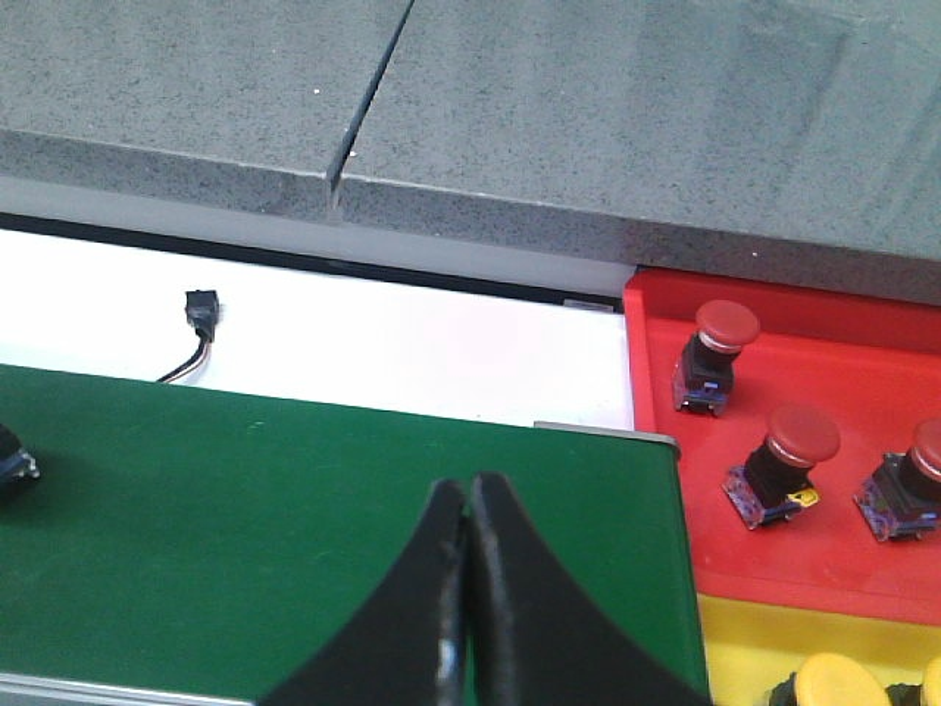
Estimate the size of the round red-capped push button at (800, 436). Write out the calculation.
True span ≈ 3.6 cm
Endpoints: (768, 436), (838, 436)
Span in pixels = 838 − 768 = 70 px
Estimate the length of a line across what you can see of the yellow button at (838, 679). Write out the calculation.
True span ≈ 3.4 cm
Endpoints: (796, 679), (877, 679)
Span in pixels = 877 − 796 = 81 px
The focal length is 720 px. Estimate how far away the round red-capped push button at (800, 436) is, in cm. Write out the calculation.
Depth = focal length × true span ÷ span in pixels = 720 × 3.6 ÷ 70 = 37.0 cm
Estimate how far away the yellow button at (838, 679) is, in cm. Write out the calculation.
Depth = focal length × true span ÷ span in pixels = 720 × 3.4 ÷ 81 = 30.2 cm
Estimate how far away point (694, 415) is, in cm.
48.4
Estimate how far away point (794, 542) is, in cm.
42.4
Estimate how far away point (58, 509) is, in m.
0.328
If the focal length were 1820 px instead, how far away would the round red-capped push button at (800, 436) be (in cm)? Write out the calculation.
Depth = focal length × true span ÷ span in pixels = 1820 × 3.6 ÷ 70 = 93.6 cm
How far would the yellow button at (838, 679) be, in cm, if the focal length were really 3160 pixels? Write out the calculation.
Depth = focal length × true span ÷ span in pixels = 3160 × 3.4 ÷ 81 = 132.6 cm
